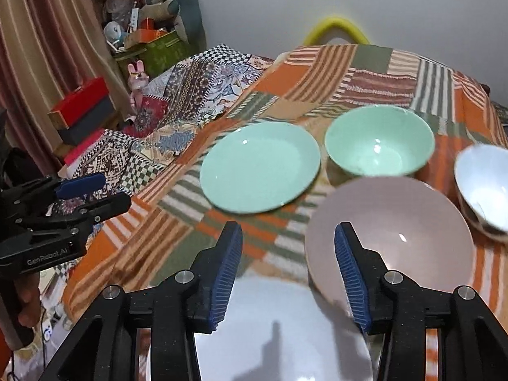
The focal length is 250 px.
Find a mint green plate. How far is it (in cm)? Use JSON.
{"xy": [260, 167], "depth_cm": 38.9}
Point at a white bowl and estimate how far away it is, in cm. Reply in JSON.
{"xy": [501, 188], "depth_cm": 25.7}
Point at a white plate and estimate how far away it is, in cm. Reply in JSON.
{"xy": [277, 355], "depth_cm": 17.9}
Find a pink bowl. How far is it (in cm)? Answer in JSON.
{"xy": [400, 236], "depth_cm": 24.3}
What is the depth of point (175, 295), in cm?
6.5
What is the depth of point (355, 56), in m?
0.68
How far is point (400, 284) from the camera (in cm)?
6.9
